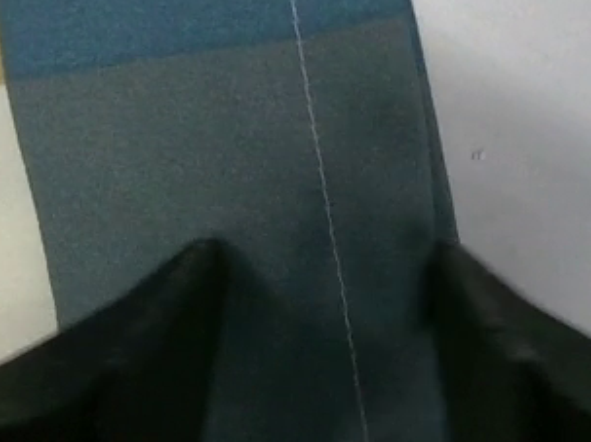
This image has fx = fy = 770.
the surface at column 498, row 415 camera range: 8.9 centimetres
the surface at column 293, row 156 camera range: 14.2 centimetres
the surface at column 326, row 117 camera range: 14.2 centimetres
